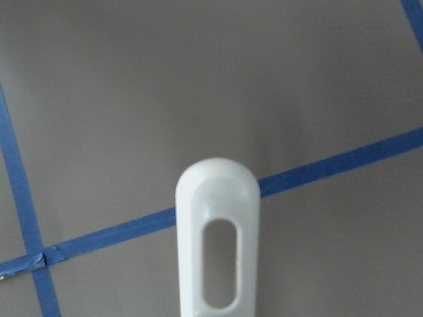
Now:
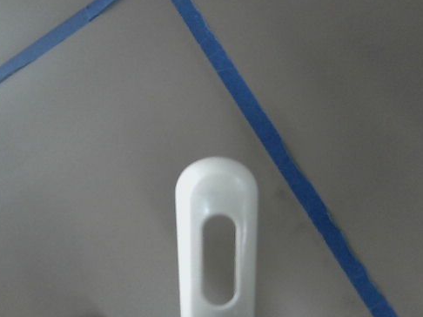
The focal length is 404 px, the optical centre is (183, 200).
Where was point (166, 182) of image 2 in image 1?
out of view
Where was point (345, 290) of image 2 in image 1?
out of view
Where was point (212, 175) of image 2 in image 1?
moved
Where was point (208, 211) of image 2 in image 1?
moved
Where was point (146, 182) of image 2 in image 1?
out of view
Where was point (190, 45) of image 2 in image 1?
out of view
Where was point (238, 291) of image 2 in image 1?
moved
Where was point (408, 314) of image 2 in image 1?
out of view
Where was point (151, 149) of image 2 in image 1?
out of view
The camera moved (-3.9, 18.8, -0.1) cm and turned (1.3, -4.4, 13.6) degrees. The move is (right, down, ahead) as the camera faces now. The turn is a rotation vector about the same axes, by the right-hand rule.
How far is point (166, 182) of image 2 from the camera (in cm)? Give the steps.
In image 1: out of view, so can't triangulate
Estimated depth ≈ 22.1 cm
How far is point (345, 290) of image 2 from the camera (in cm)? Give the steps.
In image 1: out of view, so can't triangulate
Estimated depth ≈ 20.0 cm
